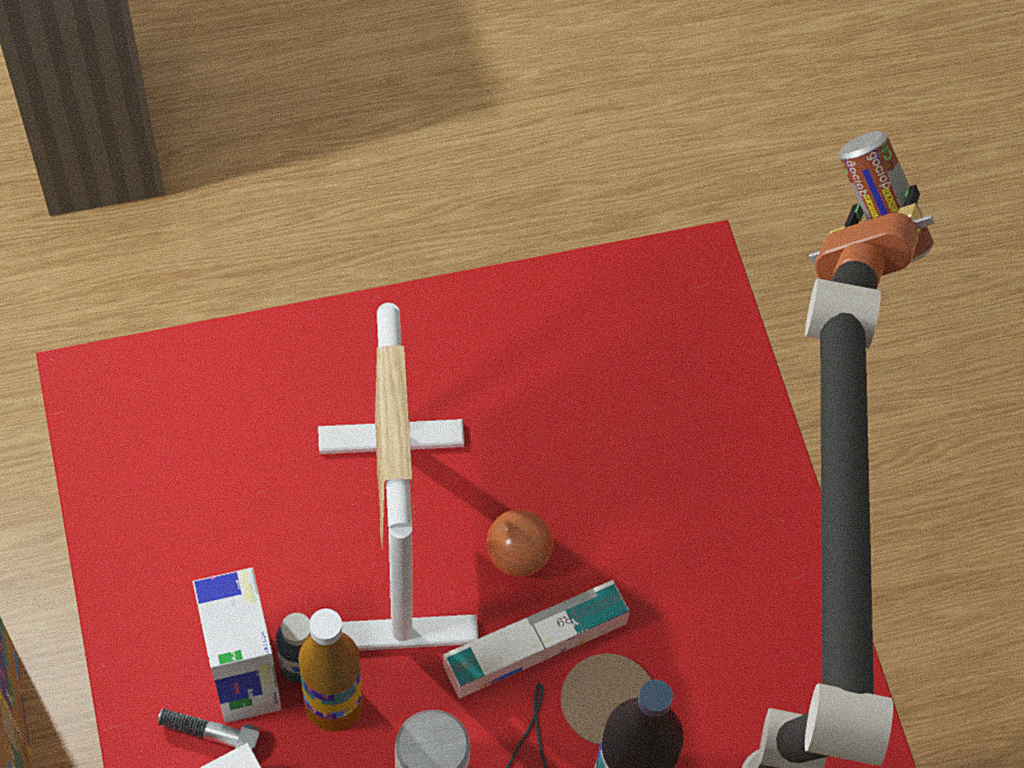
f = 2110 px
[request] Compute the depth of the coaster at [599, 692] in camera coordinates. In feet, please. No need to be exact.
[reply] around 7 ft
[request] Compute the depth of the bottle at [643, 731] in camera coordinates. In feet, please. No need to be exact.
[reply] around 6 ft
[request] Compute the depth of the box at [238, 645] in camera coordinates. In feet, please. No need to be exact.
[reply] around 7 ft
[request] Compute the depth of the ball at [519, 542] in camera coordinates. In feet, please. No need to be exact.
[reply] around 7 ft
